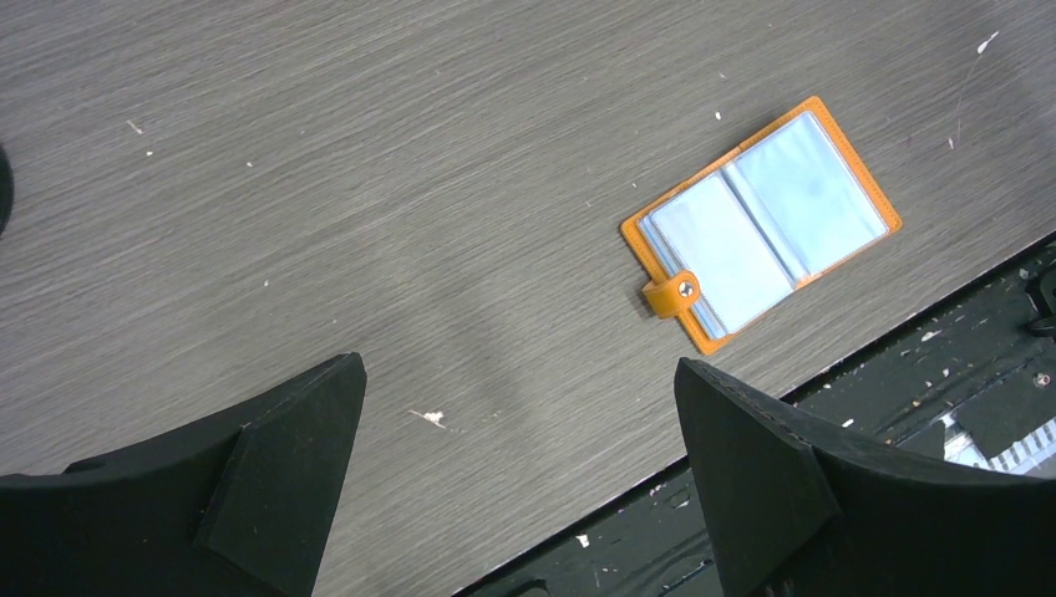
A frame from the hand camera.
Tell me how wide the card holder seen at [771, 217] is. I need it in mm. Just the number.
99
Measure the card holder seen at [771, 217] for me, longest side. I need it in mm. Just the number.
162
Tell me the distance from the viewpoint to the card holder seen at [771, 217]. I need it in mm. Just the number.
352
